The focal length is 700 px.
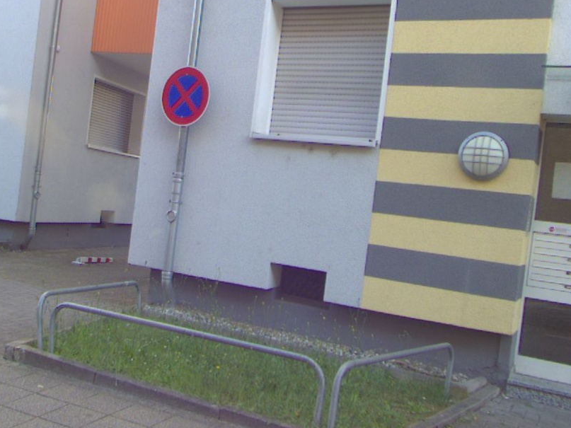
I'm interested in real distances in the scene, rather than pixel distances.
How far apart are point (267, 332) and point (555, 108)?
3149mm

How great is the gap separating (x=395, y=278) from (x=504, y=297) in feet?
2.89

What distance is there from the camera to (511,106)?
6.07m

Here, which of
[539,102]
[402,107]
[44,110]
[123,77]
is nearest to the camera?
[539,102]

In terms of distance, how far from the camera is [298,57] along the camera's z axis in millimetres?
7130

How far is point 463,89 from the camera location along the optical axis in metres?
6.20

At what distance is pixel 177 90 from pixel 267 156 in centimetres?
117

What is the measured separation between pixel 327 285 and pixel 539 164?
2132mm

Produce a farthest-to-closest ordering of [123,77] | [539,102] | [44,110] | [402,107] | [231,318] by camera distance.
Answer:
1. [123,77]
2. [44,110]
3. [231,318]
4. [402,107]
5. [539,102]

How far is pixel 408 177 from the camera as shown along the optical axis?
20.9 ft

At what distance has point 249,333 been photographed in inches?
265

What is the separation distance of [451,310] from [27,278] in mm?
5631

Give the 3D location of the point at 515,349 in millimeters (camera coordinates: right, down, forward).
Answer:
(1897, 1089, 6201)

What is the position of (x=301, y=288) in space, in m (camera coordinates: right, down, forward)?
(0.13, 0.71, 7.03)

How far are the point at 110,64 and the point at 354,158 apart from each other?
8458 mm

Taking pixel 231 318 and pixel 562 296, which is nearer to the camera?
pixel 562 296

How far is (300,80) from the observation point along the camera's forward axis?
708cm

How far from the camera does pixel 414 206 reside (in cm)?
631

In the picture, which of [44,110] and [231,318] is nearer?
[231,318]

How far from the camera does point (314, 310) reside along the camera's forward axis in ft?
22.3

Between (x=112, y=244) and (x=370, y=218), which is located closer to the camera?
(x=370, y=218)

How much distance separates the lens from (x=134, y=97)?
49.7 ft

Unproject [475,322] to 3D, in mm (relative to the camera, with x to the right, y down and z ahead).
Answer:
(1548, 868, 6104)
